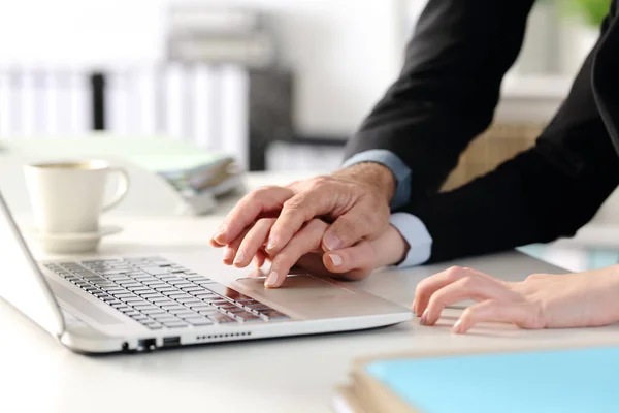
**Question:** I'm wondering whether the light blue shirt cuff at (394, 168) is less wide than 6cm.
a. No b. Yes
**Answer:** a

